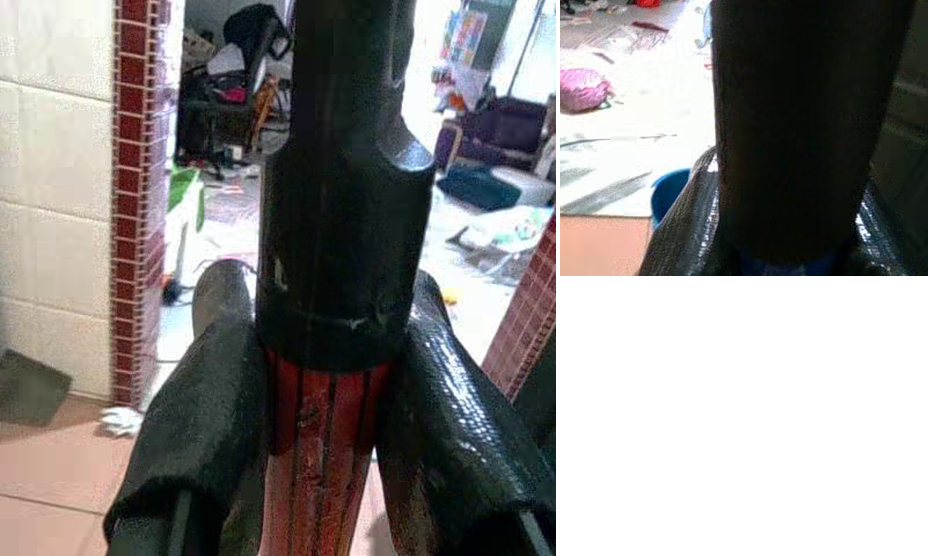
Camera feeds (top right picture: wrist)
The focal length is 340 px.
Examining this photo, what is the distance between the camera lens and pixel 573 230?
101.1 cm

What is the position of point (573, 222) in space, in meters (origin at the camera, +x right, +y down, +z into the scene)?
(-0.523, 0.258, 1.033)

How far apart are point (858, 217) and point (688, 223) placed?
3.2 centimetres

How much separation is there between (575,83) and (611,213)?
2.261ft

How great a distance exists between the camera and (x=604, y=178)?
3.944 ft

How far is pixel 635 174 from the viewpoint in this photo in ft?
4.056

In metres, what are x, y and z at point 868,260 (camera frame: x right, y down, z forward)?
(0.021, 0.021, 0.058)

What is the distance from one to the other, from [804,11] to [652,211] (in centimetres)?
83.9

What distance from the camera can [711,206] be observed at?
65 mm

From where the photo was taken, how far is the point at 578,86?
1455 mm

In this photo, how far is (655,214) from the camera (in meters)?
0.848

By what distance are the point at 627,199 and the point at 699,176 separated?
115.0cm

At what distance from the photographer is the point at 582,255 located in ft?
3.119

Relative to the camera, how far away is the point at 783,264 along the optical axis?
5.9cm

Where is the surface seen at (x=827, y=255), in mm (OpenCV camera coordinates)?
(15, 21, 61)

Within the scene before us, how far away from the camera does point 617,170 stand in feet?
4.077
